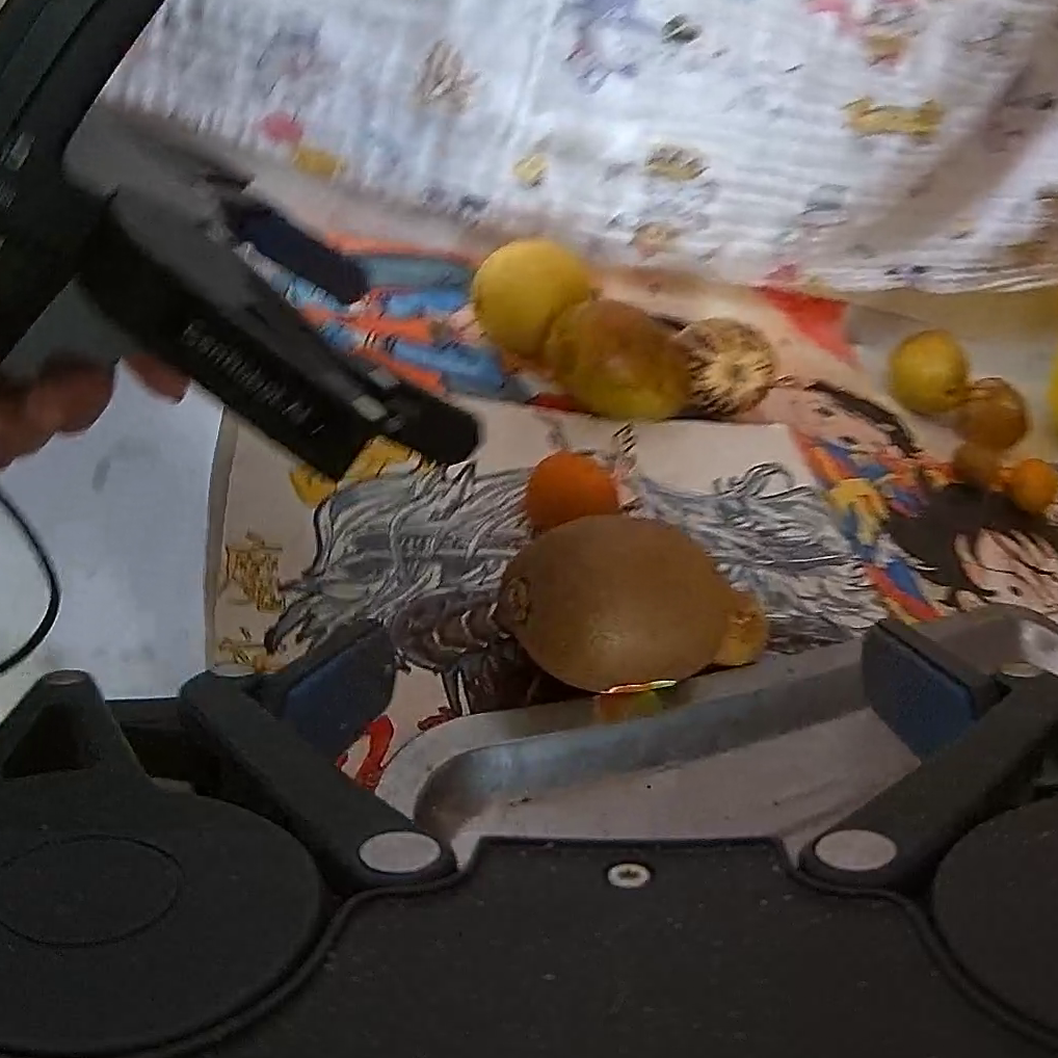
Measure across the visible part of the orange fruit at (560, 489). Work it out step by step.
Actual size ≈ 3.1 cm
Opposite edges: (524, 499), (613, 475)
Apparent size = √((613 − 524)² + (499 − 475)²) = 92 px
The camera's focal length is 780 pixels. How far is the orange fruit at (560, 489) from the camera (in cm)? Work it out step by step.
Depth = focal length × actual size ÷ apparent size = 780 × 3.1 ÷ 92 = 26.3 cm
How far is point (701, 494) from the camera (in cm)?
31.3
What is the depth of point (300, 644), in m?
0.18
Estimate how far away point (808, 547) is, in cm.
31.0
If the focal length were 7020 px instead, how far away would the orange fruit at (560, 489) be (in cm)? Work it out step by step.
Depth = focal length × actual size ÷ apparent size = 7020 × 3.1 ÷ 92 = 236.5 cm
